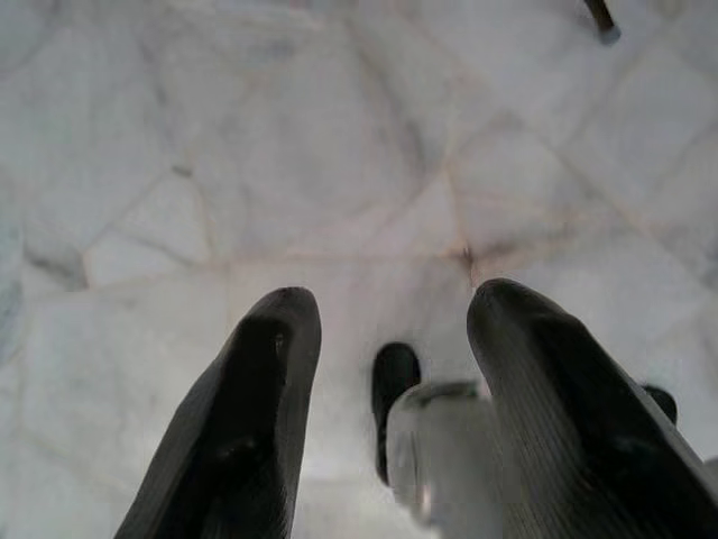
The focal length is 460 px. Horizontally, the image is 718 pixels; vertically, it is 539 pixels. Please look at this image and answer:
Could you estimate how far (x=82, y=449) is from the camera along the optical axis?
687mm

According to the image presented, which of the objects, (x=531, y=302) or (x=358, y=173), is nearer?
(x=531, y=302)

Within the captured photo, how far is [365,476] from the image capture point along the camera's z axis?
26.02 inches

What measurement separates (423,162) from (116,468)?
66.1 centimetres

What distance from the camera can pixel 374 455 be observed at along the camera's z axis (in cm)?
66.5

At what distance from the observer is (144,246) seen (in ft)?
2.373

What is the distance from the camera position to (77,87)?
81.8 centimetres

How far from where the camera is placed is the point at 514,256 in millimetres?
698

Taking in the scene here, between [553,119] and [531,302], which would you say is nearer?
[531,302]

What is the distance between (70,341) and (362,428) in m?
0.472

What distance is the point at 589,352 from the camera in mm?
68

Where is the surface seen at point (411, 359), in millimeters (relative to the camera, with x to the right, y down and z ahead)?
(71, 133, 673)

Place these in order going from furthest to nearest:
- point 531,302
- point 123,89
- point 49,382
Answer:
point 123,89, point 49,382, point 531,302

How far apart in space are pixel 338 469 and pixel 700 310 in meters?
0.587

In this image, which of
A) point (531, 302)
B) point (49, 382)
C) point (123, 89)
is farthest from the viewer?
point (123, 89)

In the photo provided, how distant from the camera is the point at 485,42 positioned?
78.0 centimetres

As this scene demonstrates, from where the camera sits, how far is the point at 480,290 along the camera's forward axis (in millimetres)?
105

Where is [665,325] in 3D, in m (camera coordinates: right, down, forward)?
(0.451, 0.083, 0.677)

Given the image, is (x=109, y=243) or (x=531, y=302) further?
(x=109, y=243)

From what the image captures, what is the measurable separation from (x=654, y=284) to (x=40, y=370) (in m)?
0.947

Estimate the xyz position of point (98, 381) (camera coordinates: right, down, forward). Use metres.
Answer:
(-0.405, 0.172, 0.698)

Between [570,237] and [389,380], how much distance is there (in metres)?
0.351

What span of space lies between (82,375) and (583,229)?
803 mm
